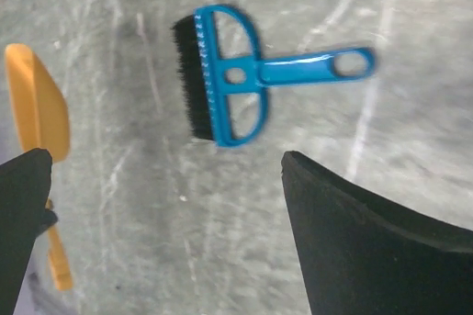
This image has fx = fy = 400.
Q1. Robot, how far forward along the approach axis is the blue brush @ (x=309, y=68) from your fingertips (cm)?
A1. 9.5 cm.

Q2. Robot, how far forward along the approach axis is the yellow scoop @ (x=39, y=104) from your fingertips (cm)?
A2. 11.6 cm.

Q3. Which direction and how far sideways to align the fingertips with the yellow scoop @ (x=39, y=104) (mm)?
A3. Left: 102 mm.

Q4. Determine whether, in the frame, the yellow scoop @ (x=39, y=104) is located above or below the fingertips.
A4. Above.

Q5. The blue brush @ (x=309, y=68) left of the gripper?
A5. Nope.

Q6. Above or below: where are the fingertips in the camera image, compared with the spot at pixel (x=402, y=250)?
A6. Above.

